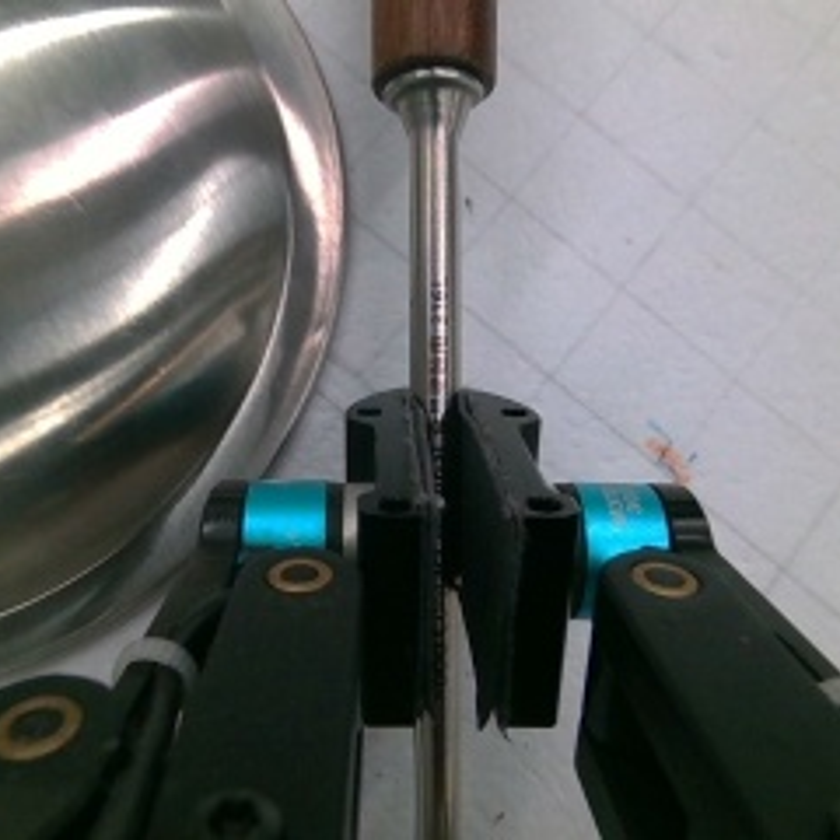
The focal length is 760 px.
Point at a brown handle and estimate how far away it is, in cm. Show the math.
Location: (414, 36)
Edge pixels: (372, 47), (495, 47)
Apparent size = 495 - 372 = 123 px
Real size ≈ 1.5 cm
Depth = focal length * real size / apparent size = 760 * 1.5 / 123 = 9.3 cm
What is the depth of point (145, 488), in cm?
11.9
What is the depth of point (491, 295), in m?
0.126
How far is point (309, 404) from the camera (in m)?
0.124
